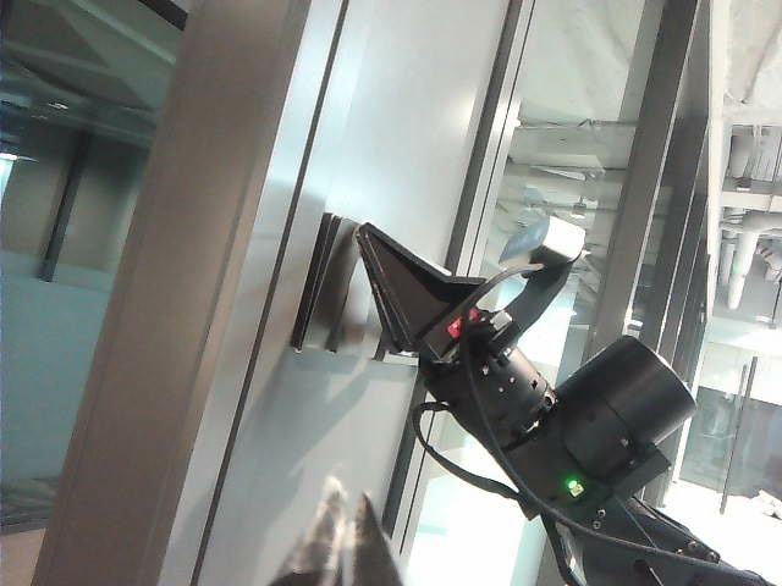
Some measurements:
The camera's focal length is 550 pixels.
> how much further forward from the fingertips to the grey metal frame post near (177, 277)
167mm along the approach axis.
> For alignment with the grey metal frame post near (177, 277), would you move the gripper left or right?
Looks like left.
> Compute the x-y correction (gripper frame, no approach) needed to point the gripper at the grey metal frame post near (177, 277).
You'd move 98mm to the left and 41mm down.
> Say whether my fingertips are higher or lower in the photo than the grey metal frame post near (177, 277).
In the photo, the fingertips appear lower than the grey metal frame post near (177, 277).
